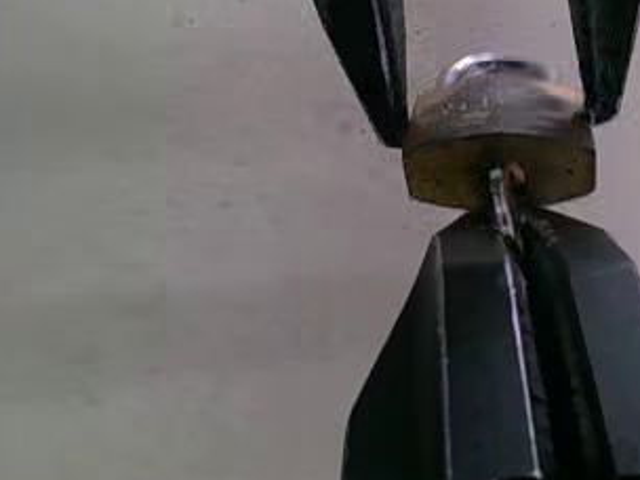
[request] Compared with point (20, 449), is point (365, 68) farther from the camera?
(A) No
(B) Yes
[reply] (A)
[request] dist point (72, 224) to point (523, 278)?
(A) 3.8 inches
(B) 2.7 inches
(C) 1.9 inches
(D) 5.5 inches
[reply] (A)
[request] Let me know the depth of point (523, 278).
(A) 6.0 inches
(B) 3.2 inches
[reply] (B)
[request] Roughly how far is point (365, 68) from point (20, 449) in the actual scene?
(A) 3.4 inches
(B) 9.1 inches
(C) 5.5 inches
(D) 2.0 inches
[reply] (A)
